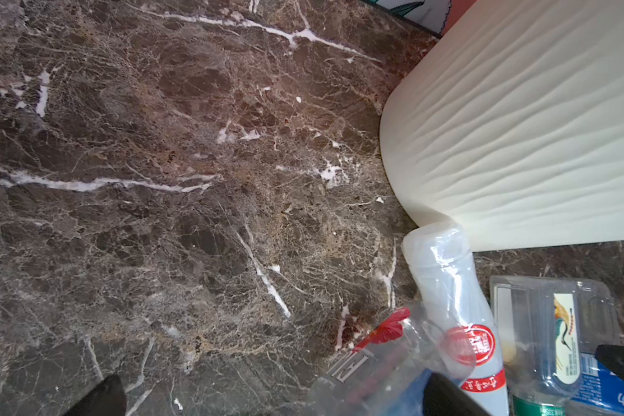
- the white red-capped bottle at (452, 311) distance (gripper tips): 24.3 centimeters.
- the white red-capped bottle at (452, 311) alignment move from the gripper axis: Right: 16.2 centimeters and down: 10.6 centimeters.
